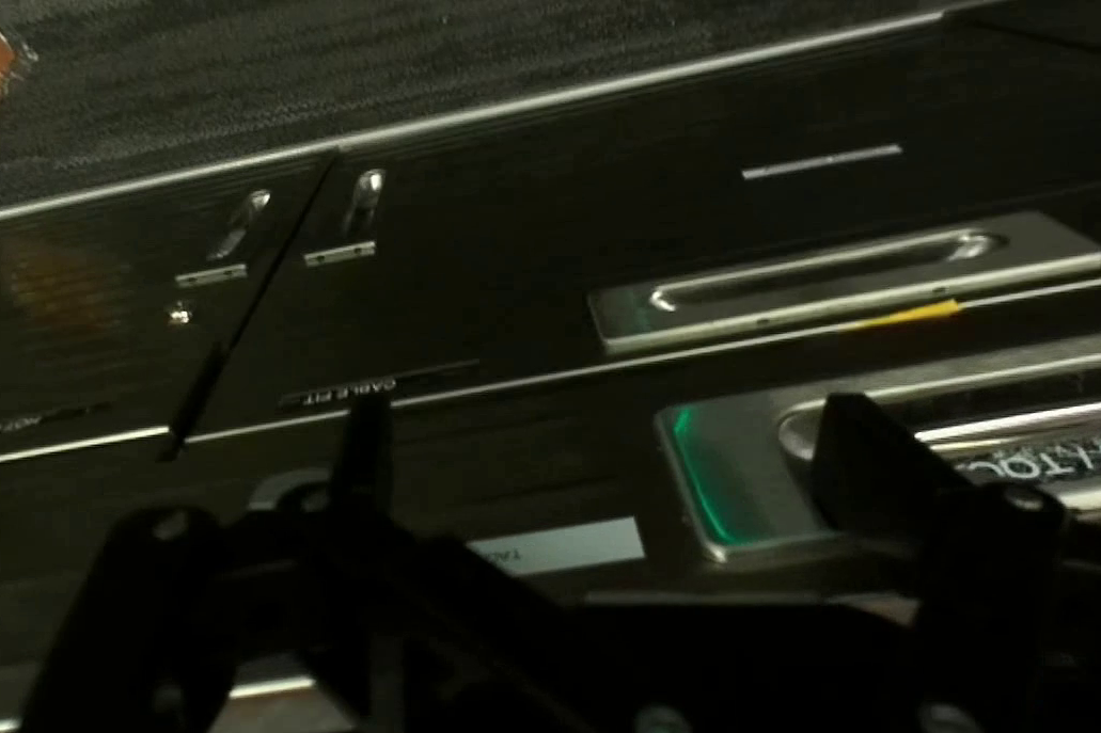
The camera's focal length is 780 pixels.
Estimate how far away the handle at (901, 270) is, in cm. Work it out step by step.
True span ≈ 18.9 cm
Opposite edges: (596, 326), (1087, 237)
Span in pixels = sqrt((1087 - 596)^2 + (326 - 237)^2) = 499 px
Distance from the camera = focal length * true span / span in pixels = 780 * 18.9 / 499 = 29.5 cm
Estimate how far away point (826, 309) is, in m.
0.30
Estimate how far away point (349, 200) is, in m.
0.54
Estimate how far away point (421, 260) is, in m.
0.42
